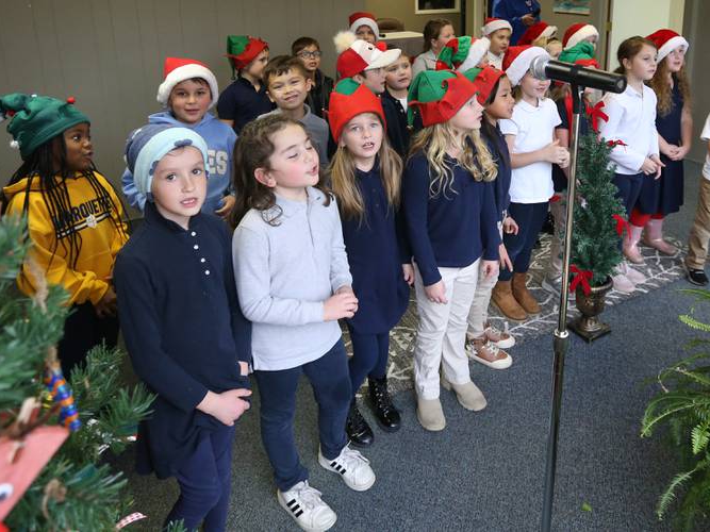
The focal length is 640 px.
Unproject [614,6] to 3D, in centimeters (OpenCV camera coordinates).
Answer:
(212, -212, 519)

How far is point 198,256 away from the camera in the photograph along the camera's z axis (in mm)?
1577

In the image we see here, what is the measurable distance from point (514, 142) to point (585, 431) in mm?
1310

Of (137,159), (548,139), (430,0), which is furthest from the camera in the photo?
(430,0)

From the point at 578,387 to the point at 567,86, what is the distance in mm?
1507

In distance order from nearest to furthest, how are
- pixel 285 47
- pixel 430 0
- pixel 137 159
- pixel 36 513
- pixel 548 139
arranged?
pixel 36 513, pixel 137 159, pixel 548 139, pixel 285 47, pixel 430 0

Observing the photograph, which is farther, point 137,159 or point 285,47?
point 285,47

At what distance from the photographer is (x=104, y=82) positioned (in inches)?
187

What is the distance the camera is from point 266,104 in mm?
3751

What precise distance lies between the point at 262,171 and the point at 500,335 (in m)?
1.67

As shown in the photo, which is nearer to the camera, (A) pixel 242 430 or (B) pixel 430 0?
(A) pixel 242 430

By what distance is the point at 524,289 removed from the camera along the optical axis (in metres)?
3.34

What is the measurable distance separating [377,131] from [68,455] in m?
1.39

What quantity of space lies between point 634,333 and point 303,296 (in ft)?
6.36

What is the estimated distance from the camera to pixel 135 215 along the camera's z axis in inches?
200

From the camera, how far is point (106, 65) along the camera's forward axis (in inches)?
186

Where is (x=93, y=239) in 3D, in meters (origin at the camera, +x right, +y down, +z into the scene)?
(-0.90, -0.09, 2.24)

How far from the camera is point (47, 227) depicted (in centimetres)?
209

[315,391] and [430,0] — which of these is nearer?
[315,391]

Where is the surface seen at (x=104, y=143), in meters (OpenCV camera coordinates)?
(-1.88, -0.92, 4.86)

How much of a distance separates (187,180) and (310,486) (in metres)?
1.16

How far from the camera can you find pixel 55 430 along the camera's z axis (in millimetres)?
762

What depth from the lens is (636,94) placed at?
326 cm
